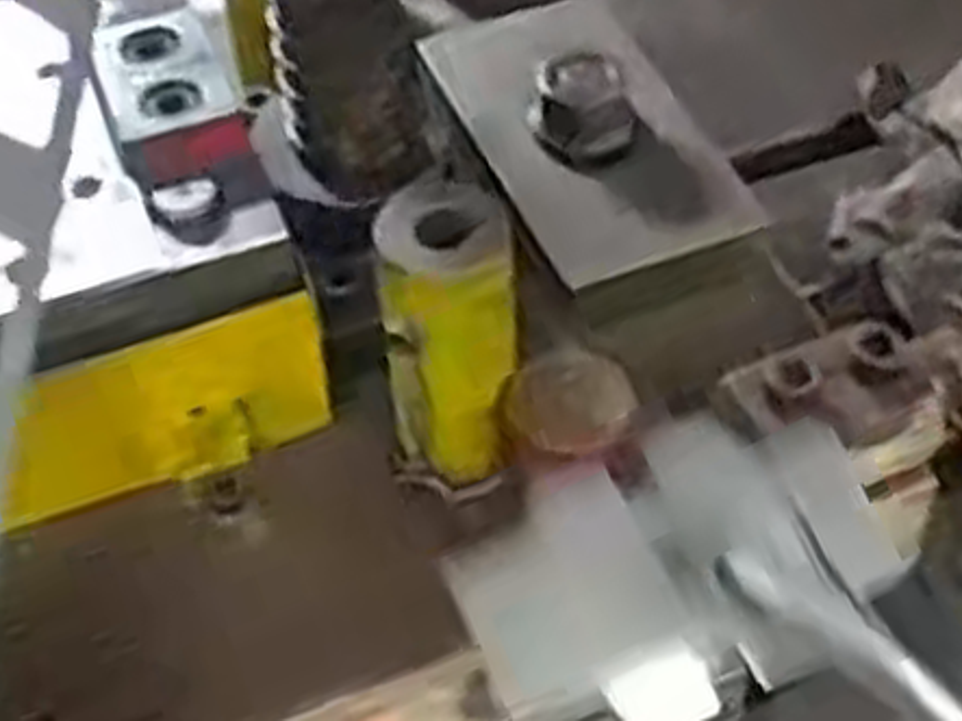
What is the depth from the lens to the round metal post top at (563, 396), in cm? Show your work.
Opposite edges: (504, 403), (639, 403)
True span across the view ≈ 4.1 cm
Span in pixels = 639 - 504 = 135 px
Focal length ≈ 1590 px
Distance = focal length * true span / span in pixels = 1590 * 4.1 / 135 = 48.3 cm
